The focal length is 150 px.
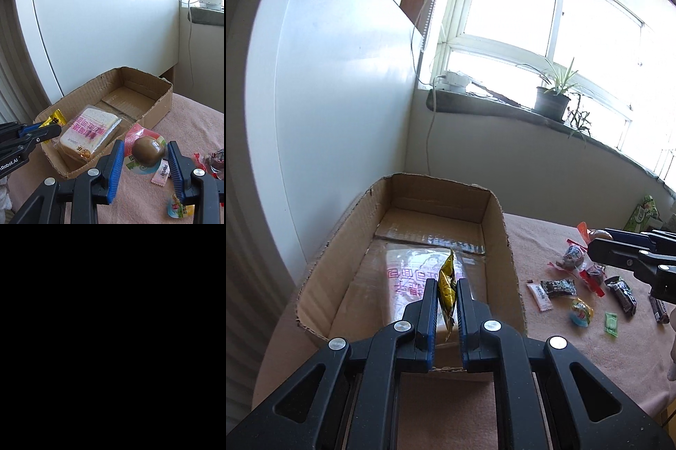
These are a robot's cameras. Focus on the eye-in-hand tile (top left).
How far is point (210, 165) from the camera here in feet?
0.561

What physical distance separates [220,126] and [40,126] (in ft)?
1.043

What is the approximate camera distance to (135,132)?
4.87 inches

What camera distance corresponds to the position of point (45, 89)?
324mm

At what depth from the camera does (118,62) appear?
0.455 m

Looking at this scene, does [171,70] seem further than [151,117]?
Yes

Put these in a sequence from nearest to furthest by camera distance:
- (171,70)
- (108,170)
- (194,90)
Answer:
(108,170), (194,90), (171,70)

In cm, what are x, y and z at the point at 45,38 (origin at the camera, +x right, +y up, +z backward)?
(-15.7, 15.6, -27.4)

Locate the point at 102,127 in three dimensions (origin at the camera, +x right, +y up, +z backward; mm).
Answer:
(-18, -27, -258)

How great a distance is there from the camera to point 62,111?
31.6 cm

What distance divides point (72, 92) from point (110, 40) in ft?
0.639

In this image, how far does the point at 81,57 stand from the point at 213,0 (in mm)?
644

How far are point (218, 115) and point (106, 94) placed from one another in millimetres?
274

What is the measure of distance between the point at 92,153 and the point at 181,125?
0.573 feet

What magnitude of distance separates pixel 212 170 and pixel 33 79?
50.0 centimetres

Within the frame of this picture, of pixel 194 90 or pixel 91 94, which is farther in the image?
pixel 194 90

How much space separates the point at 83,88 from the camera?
332 millimetres

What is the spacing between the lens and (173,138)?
9.70 inches

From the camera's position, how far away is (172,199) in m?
0.163

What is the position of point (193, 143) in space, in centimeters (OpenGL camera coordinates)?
(14.3, -5.8, -22.7)

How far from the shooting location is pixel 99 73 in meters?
0.424

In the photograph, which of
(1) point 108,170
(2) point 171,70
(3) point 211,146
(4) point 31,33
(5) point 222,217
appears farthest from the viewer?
(2) point 171,70

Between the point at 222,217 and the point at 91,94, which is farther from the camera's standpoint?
the point at 91,94
